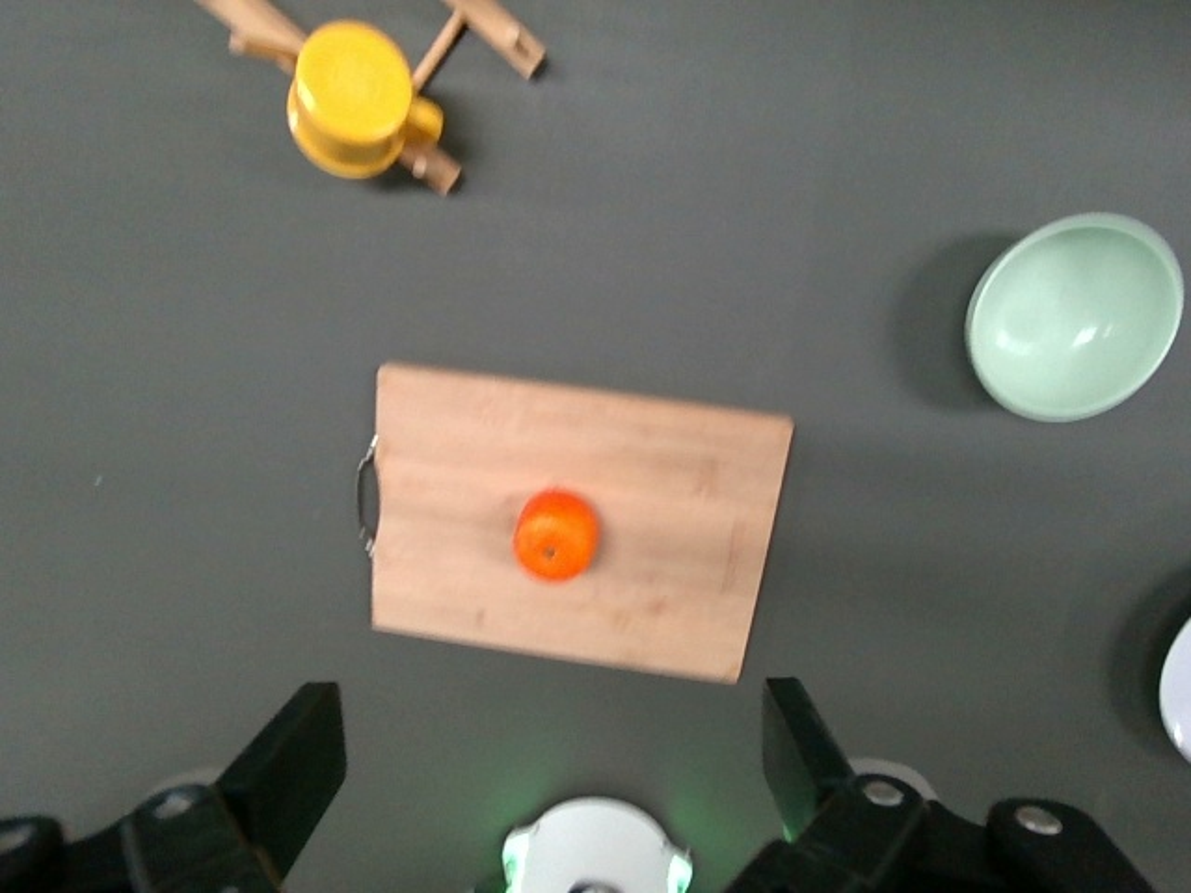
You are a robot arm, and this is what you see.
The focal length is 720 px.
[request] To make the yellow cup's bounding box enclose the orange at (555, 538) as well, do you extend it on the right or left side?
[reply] Right
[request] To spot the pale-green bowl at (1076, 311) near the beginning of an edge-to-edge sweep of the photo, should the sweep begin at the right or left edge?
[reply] Right
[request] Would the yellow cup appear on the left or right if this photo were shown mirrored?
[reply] Right
